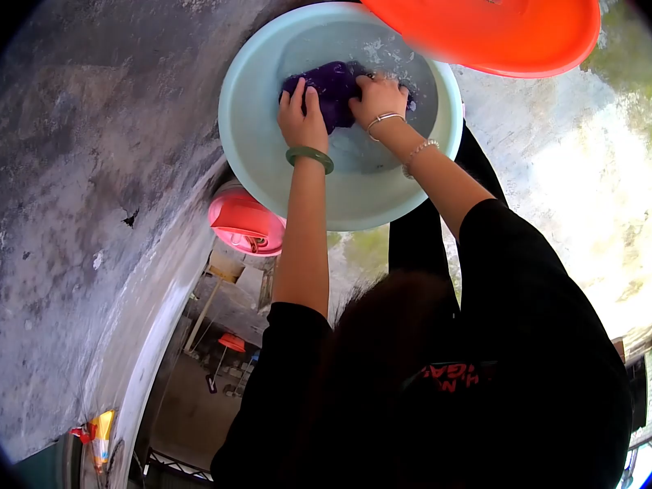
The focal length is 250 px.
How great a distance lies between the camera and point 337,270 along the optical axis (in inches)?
63.16

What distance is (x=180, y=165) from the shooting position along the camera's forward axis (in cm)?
40.4

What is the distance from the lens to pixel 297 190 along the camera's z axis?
0.328 m

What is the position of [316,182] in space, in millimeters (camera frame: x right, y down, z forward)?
(-13, -83, 327)

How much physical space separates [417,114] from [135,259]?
0.588 m

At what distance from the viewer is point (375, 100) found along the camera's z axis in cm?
31.4

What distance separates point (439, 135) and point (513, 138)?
0.655 meters

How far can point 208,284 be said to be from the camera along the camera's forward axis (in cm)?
220.5

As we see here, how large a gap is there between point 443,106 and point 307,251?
305mm

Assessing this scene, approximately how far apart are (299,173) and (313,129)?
0.208 feet

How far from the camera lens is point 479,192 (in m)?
0.245

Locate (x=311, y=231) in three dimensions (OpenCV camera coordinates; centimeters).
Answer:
(-1.9, -1.6, 32.4)

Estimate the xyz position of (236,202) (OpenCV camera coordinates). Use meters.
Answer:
(-0.245, -0.116, 0.654)

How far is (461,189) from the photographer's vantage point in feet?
0.830

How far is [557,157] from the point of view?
0.640m

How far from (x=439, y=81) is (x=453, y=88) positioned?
0.084ft

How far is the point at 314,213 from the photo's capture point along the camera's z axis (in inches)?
12.91

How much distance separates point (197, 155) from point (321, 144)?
11.94 inches

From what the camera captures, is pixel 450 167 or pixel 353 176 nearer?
pixel 450 167
